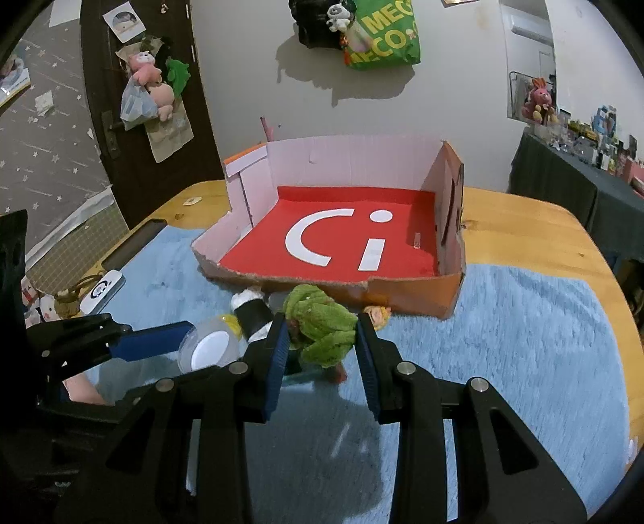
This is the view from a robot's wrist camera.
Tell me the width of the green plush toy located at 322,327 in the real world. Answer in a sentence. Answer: Edge to edge, the green plush toy located at 322,327 spans 38 mm.
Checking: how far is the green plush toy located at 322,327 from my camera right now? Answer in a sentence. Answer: Measured from the camera, the green plush toy located at 322,327 is 106 mm away.
